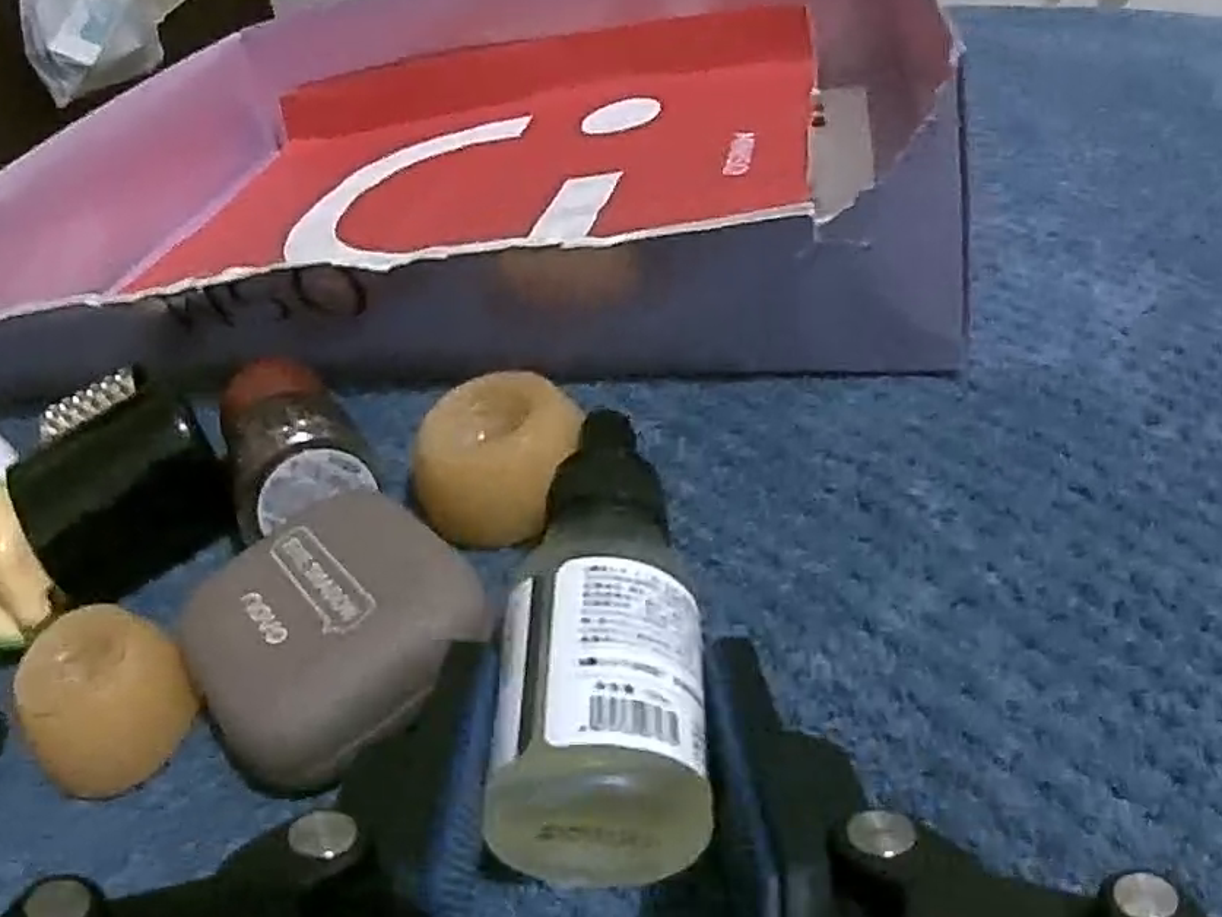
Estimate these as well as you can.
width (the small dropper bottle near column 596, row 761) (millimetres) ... 25
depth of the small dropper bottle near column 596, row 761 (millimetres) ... 93
